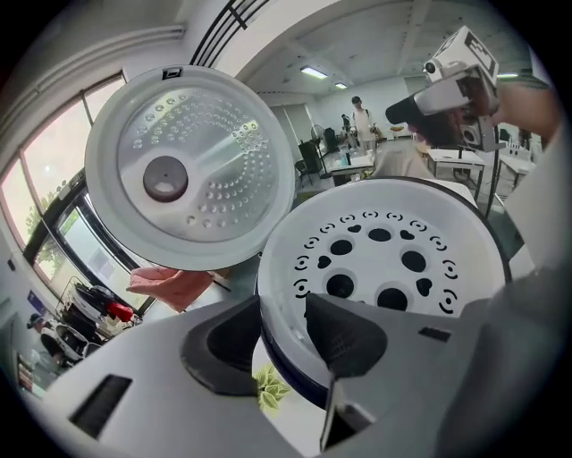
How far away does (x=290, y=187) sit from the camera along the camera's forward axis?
210 mm

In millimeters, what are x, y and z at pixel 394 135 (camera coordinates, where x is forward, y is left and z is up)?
(3815, -4490, 3813)

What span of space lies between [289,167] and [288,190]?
4.0 cm

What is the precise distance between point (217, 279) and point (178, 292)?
0.699m

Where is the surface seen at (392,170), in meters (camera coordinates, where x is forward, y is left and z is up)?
(0.805, -0.832, 0.454)

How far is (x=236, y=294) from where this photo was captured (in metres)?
1.387

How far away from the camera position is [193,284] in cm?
114.9

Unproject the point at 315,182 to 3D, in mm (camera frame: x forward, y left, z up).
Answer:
(3629, -910, 1338)

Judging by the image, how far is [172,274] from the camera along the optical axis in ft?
4.336

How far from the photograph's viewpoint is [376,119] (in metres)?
3.826

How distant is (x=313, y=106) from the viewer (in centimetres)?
448.1

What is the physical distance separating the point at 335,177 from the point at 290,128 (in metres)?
3.518

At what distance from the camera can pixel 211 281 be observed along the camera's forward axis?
1.344 meters

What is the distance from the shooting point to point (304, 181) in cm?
390.7

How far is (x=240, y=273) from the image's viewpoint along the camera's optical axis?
163.3 cm

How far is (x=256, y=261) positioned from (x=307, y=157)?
378.1cm
